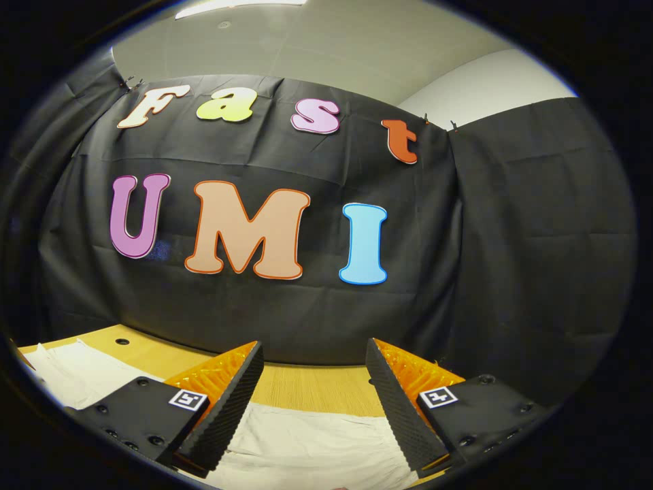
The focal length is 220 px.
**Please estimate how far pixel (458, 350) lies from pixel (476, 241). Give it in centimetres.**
56 cm

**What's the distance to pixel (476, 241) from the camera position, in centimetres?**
86 cm

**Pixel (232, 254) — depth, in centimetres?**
61 cm

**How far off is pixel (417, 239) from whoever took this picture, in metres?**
0.82 m

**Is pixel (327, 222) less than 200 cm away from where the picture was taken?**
Yep

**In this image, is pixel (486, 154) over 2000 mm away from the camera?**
Nope

